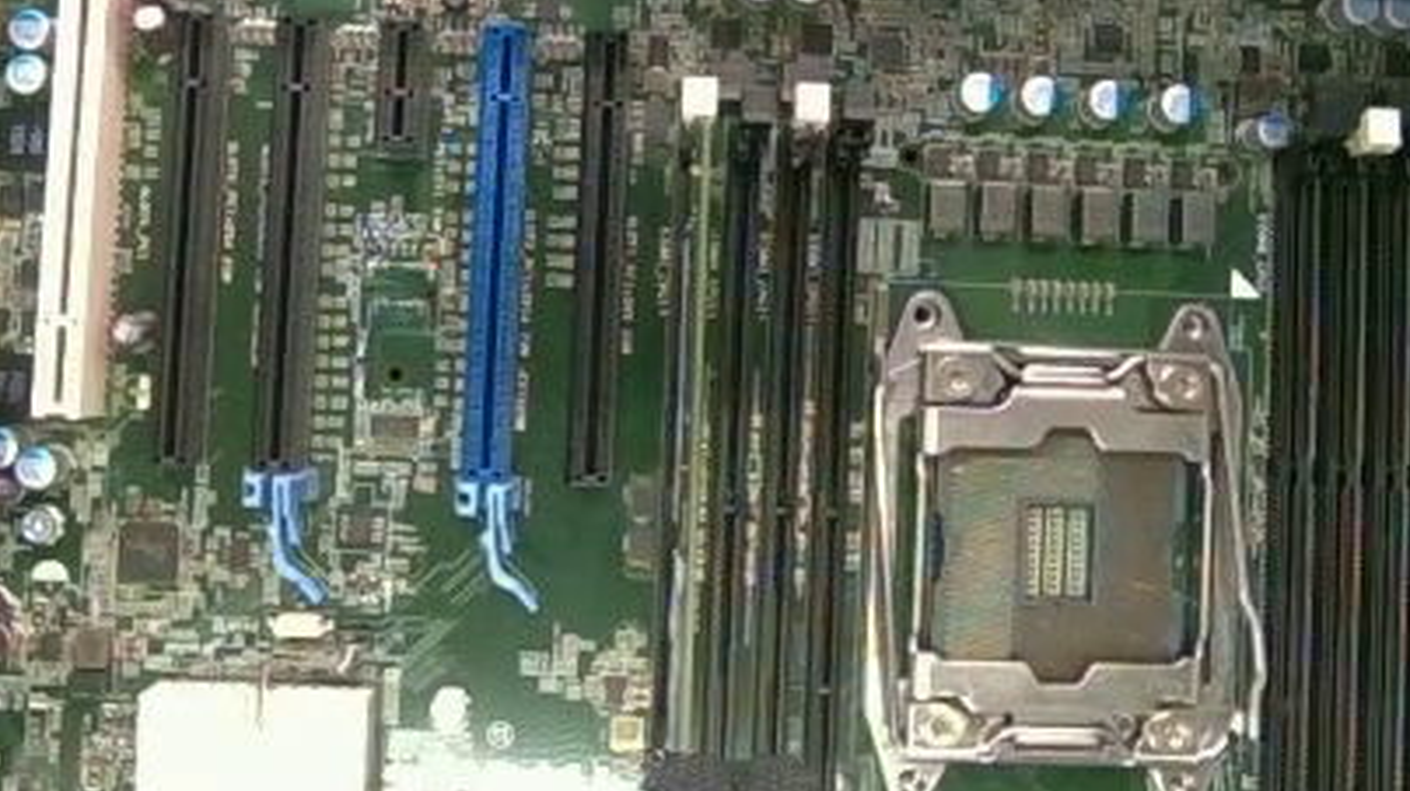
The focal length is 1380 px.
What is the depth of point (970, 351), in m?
0.279
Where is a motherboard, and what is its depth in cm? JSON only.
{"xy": [575, 320], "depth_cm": 27.9}
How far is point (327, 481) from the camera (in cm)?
27.8
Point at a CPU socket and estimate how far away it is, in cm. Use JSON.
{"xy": [1058, 523], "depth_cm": 28.0}
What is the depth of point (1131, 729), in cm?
27.7
